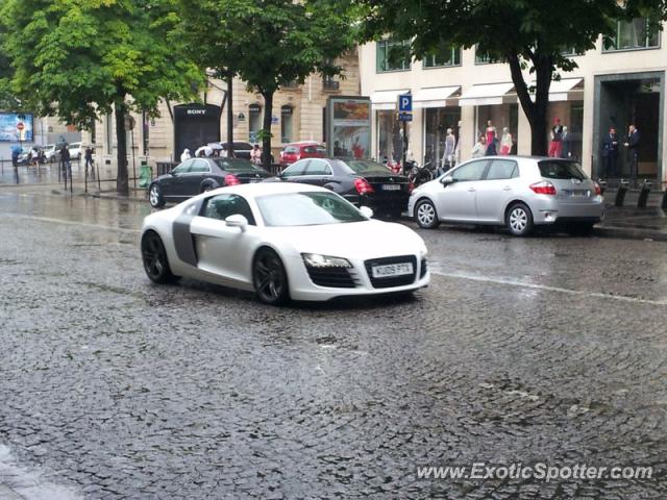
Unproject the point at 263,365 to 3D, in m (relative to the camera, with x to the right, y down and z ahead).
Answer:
(-0.55, 0.90, 7.98)

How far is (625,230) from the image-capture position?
18766 mm

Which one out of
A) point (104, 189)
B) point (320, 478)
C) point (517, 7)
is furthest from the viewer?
point (104, 189)

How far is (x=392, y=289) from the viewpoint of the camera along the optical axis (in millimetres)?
10586

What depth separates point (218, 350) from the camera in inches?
339

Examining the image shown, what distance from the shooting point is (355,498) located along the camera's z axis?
498 centimetres

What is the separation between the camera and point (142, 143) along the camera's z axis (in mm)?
64688

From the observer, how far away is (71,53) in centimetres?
3406

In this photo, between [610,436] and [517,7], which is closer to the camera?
[610,436]

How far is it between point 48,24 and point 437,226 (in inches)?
755

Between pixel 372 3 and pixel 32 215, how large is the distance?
1039 centimetres

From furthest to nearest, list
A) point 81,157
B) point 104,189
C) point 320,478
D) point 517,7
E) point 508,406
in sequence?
point 81,157 → point 104,189 → point 517,7 → point 508,406 → point 320,478

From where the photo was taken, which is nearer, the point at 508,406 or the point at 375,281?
the point at 508,406

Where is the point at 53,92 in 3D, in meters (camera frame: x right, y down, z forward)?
(-9.45, -5.33, 34.50)

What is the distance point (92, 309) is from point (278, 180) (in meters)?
12.2

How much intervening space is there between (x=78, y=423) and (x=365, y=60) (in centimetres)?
3999

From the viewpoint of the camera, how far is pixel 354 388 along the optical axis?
23.5ft

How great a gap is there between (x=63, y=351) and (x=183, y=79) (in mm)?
28208

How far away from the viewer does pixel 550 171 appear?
740 inches

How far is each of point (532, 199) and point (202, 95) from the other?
44691 millimetres

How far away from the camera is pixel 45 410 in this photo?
6746mm

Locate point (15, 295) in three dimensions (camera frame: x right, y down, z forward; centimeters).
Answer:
(-369, 53, 1184)

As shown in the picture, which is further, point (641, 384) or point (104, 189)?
point (104, 189)
